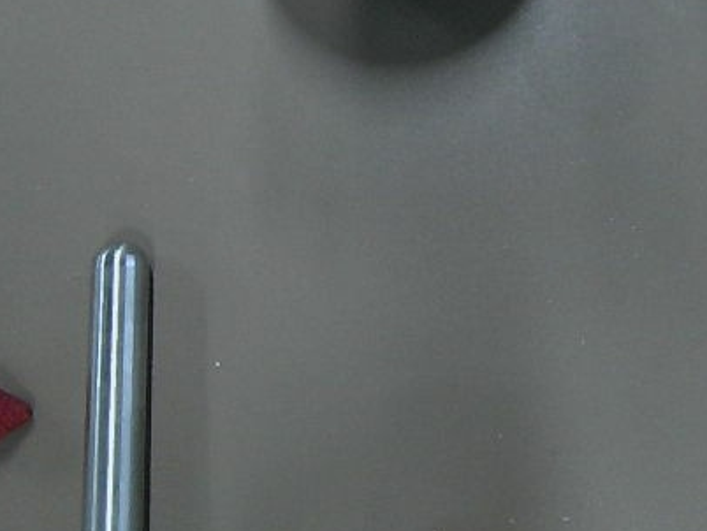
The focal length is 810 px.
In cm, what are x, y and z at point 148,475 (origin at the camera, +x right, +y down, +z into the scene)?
(-9.0, 9.2, 37.3)

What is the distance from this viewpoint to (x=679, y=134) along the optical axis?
34.5 cm

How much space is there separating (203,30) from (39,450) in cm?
20.8

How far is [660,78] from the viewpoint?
34.9 centimetres

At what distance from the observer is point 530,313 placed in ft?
1.151

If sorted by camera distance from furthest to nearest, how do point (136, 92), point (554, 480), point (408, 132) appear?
point (136, 92) > point (408, 132) > point (554, 480)

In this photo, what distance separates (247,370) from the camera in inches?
14.61

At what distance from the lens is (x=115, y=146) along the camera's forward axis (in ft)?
1.288

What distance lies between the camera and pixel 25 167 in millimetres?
400

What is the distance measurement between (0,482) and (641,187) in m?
0.316

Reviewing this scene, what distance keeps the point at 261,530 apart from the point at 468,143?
192mm

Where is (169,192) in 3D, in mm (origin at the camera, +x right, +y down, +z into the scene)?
(-86, -34, 386)

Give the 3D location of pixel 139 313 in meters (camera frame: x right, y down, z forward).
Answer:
(-0.094, 0.021, 0.368)

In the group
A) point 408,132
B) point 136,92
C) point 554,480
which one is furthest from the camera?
point 136,92

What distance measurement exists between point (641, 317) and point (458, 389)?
0.084m

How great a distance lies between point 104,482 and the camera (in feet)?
1.177

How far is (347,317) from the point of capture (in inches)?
14.38

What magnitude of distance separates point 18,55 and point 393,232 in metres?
0.208

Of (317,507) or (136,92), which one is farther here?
(136,92)

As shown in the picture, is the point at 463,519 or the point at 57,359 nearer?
the point at 463,519

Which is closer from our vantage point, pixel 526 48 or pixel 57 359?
pixel 526 48

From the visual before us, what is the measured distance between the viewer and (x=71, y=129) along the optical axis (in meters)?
0.397

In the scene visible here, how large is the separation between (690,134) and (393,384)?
6.69 inches
